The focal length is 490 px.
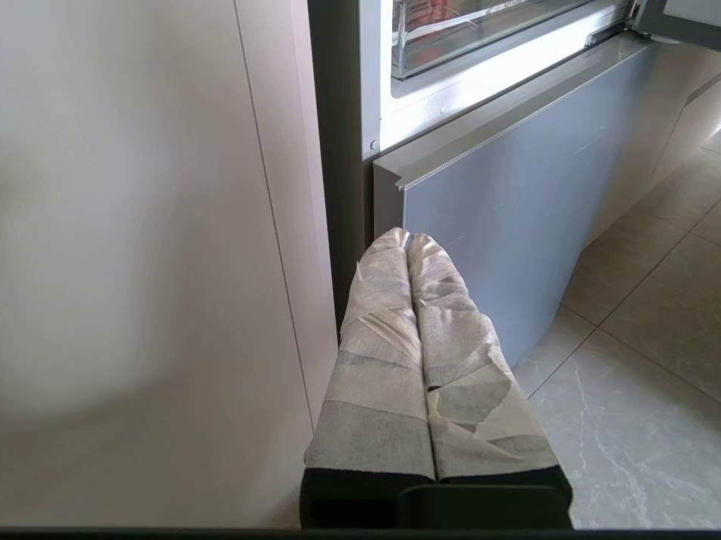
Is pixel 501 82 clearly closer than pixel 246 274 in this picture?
No

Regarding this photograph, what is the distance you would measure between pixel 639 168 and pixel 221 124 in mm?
1360

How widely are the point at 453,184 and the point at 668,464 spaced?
95.6 cm

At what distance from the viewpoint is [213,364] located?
54.0cm

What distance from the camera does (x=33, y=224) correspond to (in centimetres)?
33.0

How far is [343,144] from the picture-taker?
0.509 meters

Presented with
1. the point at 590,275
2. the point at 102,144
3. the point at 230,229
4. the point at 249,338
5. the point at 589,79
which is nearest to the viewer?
the point at 102,144

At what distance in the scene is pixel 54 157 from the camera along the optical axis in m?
0.317

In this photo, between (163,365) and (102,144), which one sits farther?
(163,365)

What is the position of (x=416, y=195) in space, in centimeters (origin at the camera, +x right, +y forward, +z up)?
(5.7, 50.3, 7.7)

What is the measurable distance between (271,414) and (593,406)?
861 millimetres

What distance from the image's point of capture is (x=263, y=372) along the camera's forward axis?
0.617m

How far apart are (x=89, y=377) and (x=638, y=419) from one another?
1.188 metres

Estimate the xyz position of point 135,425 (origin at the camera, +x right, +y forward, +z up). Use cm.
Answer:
(-23.2, 50.3, -16.1)

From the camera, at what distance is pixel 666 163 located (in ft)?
5.266

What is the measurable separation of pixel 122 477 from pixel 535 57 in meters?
0.722

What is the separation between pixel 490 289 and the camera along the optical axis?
2.613ft

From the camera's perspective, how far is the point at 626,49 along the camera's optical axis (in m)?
0.734

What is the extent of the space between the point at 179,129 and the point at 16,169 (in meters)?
0.110

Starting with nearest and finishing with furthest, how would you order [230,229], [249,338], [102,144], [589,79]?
1. [102,144]
2. [230,229]
3. [249,338]
4. [589,79]

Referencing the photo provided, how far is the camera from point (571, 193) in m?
0.835

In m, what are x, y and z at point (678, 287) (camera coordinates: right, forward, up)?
(0.943, 1.442, -0.052)

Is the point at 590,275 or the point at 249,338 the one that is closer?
the point at 249,338
